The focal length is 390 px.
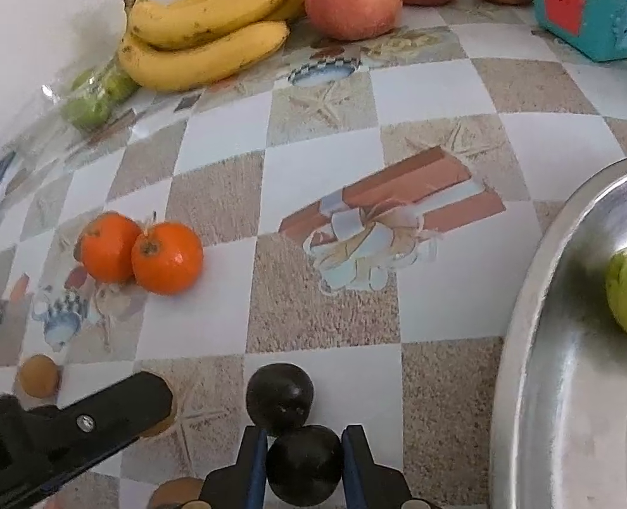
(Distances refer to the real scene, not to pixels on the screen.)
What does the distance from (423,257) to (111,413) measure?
0.13 meters

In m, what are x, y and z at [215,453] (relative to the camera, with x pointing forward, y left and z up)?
(0.142, 0.041, -0.082)

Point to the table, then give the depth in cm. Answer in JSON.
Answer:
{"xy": [332, 314], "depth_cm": 15.9}

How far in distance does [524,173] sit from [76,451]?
0.21 meters

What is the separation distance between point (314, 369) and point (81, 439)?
9.2 cm

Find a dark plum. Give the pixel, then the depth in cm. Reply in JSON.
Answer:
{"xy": [306, 466], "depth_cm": 10.7}

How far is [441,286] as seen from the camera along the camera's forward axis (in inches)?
5.93

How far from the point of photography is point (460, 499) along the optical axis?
107 mm

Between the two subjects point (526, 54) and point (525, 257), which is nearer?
point (525, 257)

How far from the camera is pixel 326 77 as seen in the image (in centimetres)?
24.7

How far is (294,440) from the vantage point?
11.3 centimetres

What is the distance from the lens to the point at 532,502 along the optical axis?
0.09 meters

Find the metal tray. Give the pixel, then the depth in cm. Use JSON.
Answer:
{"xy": [543, 383], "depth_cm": 10.4}

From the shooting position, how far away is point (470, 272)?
150 millimetres

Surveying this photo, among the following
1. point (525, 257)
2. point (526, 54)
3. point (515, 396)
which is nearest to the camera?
point (515, 396)

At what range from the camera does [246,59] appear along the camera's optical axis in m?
0.28

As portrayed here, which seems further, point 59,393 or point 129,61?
point 129,61

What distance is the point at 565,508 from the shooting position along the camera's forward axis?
9.1 centimetres

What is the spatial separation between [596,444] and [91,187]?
0.36 meters

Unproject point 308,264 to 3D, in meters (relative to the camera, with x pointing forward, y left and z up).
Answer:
(0.175, 0.002, -0.005)
